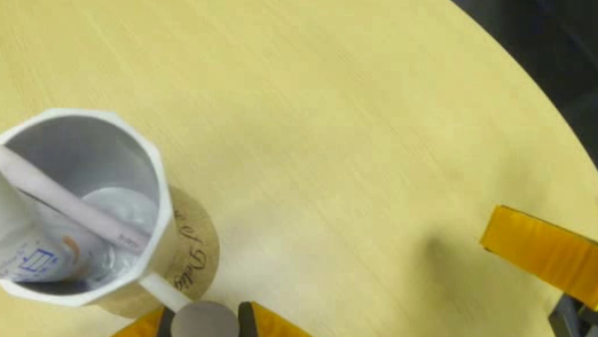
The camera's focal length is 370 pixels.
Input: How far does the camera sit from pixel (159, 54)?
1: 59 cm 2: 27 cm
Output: 2: 27 cm
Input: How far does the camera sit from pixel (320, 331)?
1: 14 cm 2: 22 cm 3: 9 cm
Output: 2: 22 cm
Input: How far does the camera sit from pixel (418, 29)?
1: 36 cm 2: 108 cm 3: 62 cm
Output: 1: 36 cm
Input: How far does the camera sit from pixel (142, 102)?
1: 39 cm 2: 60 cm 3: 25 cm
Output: 3: 25 cm
